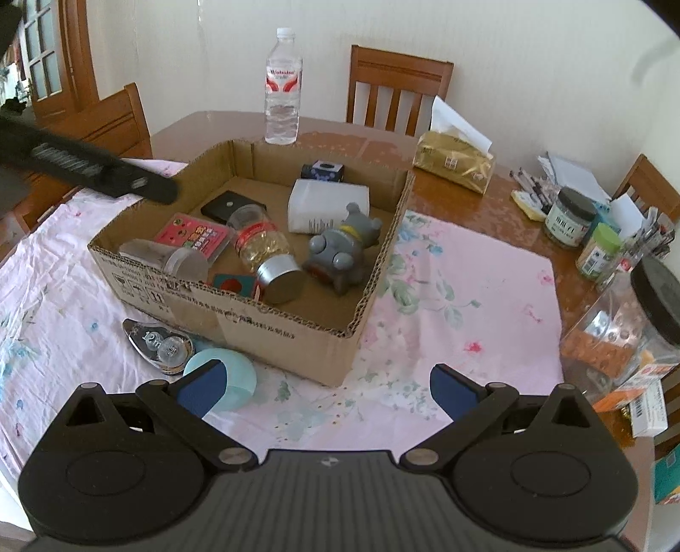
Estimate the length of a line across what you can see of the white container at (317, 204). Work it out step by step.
True size: about 8.1 cm
Edge pixels: (288, 205), (369, 211)
Size in pixels = sqrt((369 - 288)^2 + (211 - 205)^2) = 81 px
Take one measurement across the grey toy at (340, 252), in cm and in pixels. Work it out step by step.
True size: about 7.0 cm
Edge pixels: (320, 280), (368, 217)
Size in pixels = sqrt((368 - 320)^2 + (280 - 217)^2) = 79 px
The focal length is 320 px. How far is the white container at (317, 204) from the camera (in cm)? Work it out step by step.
Distance from the camera = focal length * true size / size in pixels = 320 * 8.1 / 81 = 32.0 cm
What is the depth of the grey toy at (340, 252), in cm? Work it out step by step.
Distance from the camera = focal length * true size / size in pixels = 320 * 7.0 / 79 = 28.4 cm
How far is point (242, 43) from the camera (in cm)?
102.2
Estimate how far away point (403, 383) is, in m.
0.244
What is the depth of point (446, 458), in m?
0.055
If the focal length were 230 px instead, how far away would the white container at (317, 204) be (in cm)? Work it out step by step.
Distance from the camera = focal length * true size / size in pixels = 230 * 8.1 / 81 = 23.0 cm
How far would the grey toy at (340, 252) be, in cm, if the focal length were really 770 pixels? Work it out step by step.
Distance from the camera = focal length * true size / size in pixels = 770 * 7.0 / 79 = 68.2 cm
